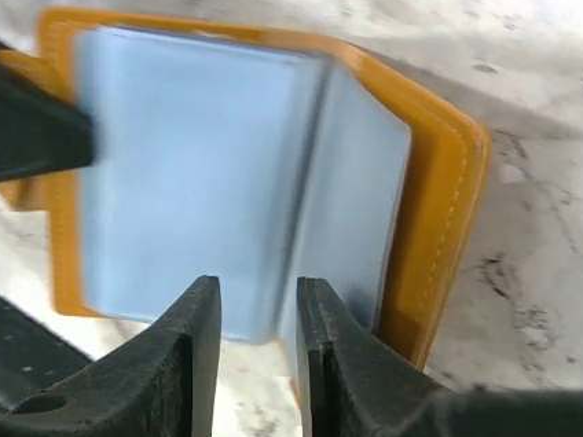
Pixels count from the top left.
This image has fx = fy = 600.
closest to cam between point column 382, row 275 and point column 68, row 146?
=> Point column 382, row 275
From this vantage point, how far off is point column 446, row 69?
=> 0.152 metres
How far back from the lens is point column 228, row 162?
=> 0.167 metres
Taking 0.1 metres as the threshold, is point column 212, row 217 beyond it from the camera?
=> Yes
i need the depth for point column 204, row 133
=> 0.163 metres
how far away is point column 253, row 40 from the camera in this shot
=> 0.172 metres
How far is it from point column 253, row 40 over to point column 204, row 133?
=> 0.032 metres
Give the 3D distance separating point column 212, row 217 and point column 446, row 69.
=> 0.077 metres
